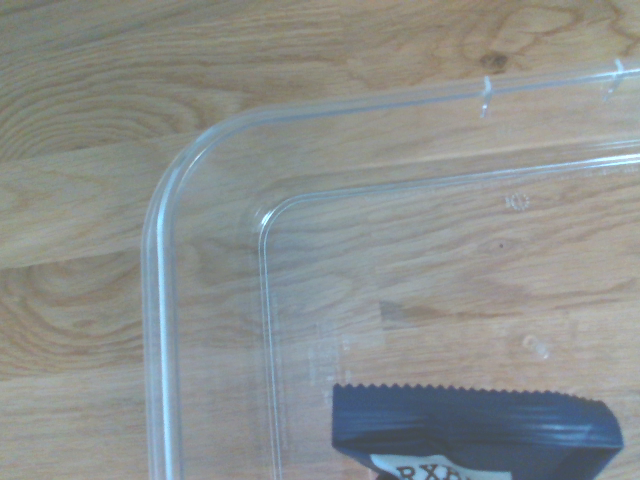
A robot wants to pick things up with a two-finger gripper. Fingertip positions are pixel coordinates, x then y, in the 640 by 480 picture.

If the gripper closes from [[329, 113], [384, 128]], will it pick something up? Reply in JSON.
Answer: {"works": false, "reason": "too_narrow"}

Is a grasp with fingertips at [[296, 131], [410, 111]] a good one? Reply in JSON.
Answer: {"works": false, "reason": "too_narrow"}

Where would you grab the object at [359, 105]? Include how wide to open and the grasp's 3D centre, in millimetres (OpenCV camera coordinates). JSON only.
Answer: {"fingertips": [[362, 82], [367, 156]], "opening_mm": 31, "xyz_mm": [18, -48, 250]}

